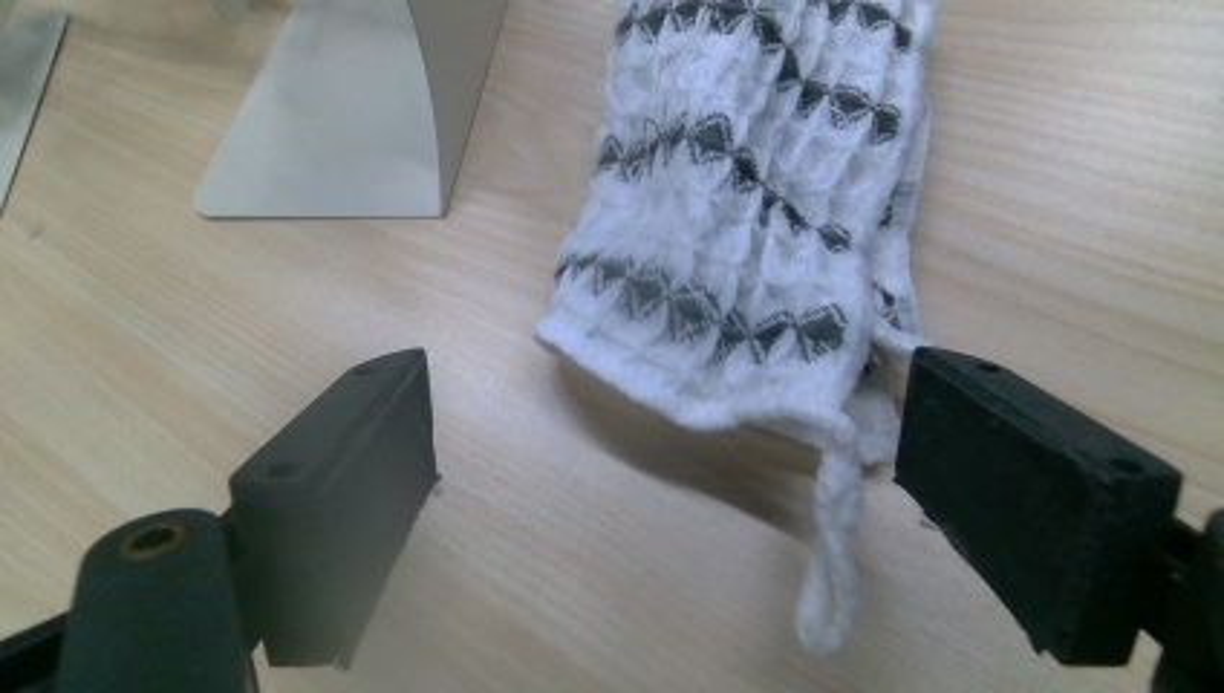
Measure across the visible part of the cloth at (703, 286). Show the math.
Real size ≈ 8.3 cm
Edge pixels: (560, 254), (918, 335)
Size in pixels = √((918 - 560)² + (335 - 254)²) = 367 px
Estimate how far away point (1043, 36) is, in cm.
18.5
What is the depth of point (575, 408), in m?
0.146
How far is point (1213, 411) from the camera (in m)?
0.129
